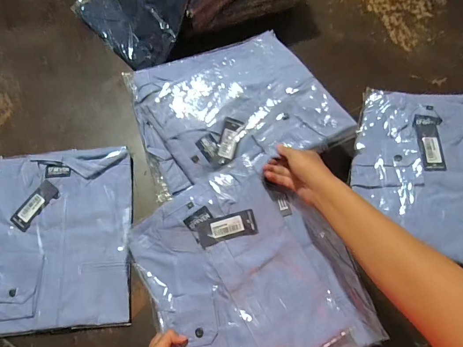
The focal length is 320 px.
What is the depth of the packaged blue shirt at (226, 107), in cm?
61.3
